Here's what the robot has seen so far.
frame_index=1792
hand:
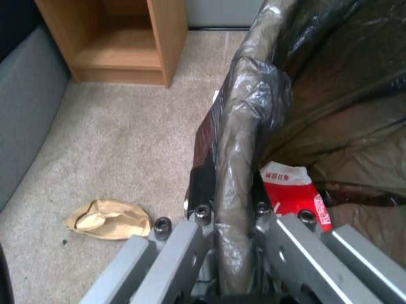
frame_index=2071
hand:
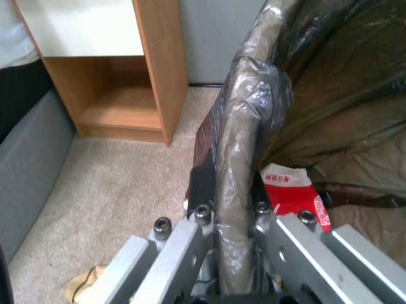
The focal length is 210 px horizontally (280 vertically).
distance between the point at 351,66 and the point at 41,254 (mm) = 828
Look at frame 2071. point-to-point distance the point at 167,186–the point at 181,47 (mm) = 441
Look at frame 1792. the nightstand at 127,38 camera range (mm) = 863
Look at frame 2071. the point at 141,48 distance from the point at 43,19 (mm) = 293
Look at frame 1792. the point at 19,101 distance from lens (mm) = 626
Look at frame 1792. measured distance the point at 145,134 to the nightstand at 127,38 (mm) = 377
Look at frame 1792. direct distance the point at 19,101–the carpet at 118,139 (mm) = 296
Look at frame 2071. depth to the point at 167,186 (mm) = 722
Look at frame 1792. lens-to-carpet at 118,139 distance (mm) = 696
